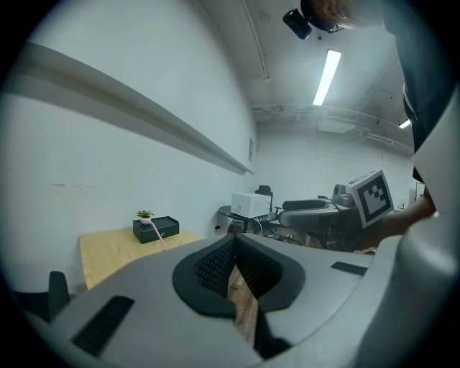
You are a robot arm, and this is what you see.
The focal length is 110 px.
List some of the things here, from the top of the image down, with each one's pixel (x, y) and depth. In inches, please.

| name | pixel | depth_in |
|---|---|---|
| black office chair | [265, 190] | 107.6 |
| white box | [245, 205] | 45.7 |
| black round table | [226, 210] | 56.1 |
| small potted plant | [144, 216] | 19.2 |
| dark green box | [167, 226] | 21.5 |

